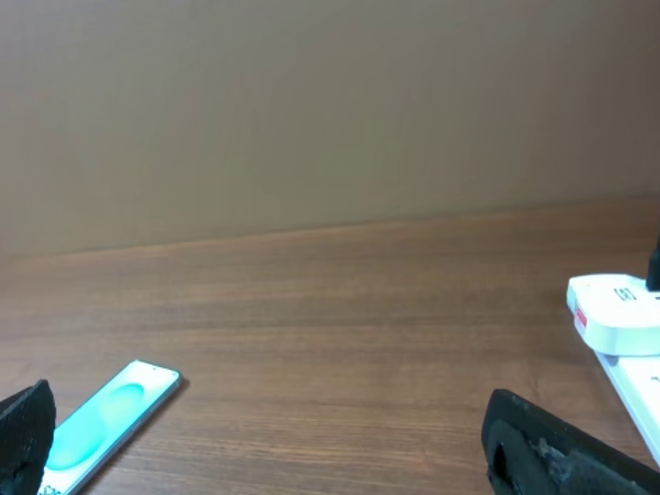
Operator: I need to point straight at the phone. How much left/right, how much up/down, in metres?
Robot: 0.140 m to the left, 0.211 m down
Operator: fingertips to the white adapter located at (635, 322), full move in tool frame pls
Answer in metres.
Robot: 0.228 m to the right, 0.087 m down, 0.162 m forward
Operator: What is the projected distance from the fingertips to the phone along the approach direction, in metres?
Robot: 0.187 m
